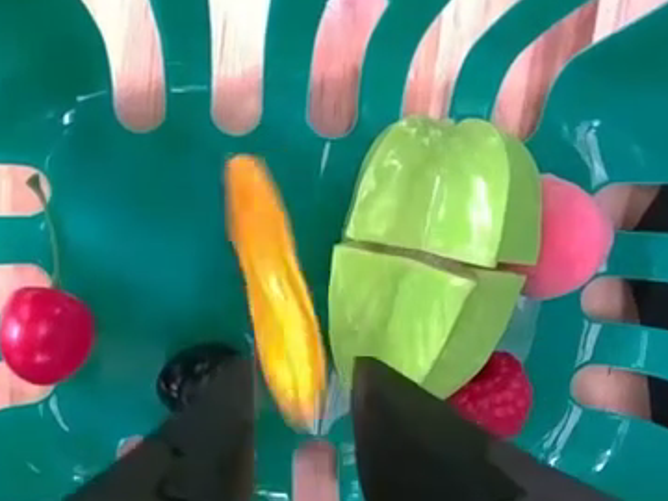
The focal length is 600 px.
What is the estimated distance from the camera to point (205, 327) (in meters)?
0.170

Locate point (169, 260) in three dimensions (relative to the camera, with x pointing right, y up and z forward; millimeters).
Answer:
(-47, -3, 167)

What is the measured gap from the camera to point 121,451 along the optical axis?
6.61 inches

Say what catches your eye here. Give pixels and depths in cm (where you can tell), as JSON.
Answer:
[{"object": "split pale-green toy fruit", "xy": [431, 251], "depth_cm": 13.7}, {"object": "dark berry", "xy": [195, 375]}, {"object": "red cherry", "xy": [45, 333], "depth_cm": 14.4}, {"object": "raspberry", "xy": [494, 396], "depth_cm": 16.5}, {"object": "slim orange toy vegetable", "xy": [273, 292]}]

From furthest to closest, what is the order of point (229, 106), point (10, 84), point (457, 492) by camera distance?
point (229, 106), point (10, 84), point (457, 492)

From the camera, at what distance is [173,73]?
15.9cm

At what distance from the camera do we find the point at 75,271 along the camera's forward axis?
6.37 inches

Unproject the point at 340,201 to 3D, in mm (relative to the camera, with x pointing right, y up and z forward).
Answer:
(1, 14, 173)

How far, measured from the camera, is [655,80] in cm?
15.6

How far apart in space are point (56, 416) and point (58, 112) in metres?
0.085

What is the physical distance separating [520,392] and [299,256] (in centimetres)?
7.1

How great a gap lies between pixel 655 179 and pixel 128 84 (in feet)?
0.476

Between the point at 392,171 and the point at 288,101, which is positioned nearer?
the point at 392,171

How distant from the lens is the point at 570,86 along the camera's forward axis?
17.1 centimetres

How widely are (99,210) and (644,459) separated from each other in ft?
0.560

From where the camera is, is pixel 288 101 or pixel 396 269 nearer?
pixel 396 269

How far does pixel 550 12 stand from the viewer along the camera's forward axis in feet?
0.468

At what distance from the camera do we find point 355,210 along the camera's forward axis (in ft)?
0.466
